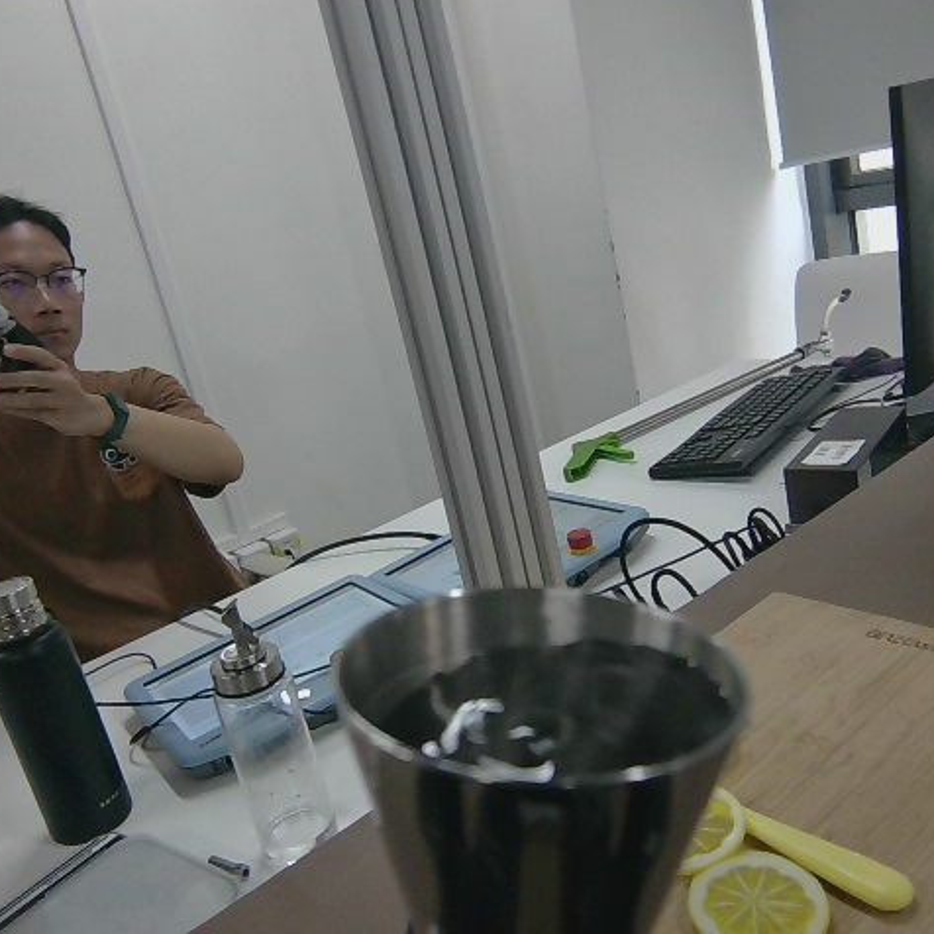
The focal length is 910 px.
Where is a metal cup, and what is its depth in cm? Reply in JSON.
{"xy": [570, 844], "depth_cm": 16.7}
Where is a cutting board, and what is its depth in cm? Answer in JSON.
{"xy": [909, 742], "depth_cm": 48.1}
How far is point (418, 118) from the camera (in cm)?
50.1
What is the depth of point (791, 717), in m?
0.52
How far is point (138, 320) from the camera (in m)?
2.36
